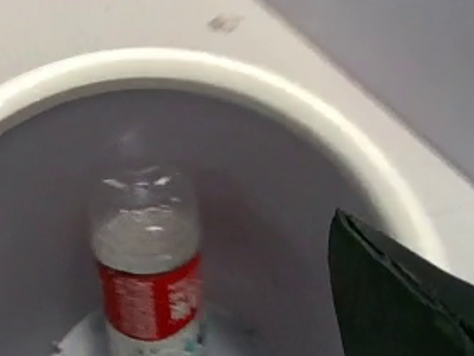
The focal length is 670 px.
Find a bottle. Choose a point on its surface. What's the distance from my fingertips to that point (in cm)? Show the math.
Where the fingertips would meet: at (148, 227), depth ≈ 14.9 cm
Bottle: at (144, 214), depth ≈ 37.3 cm
Forward = object depth - fingertip depth = 37.3 - 14.9 = 22.4 cm
Right of the fingertips ≈ -1.2 cm
Down from the fingertips ≈ 1.8 cm
Total distance = √(forward² + right² + down²) = √(22.4² + (-1.2)² + 1.8²) = 22.5 cm
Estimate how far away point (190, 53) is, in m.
0.323
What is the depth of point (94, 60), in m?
0.318
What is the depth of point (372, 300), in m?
0.118
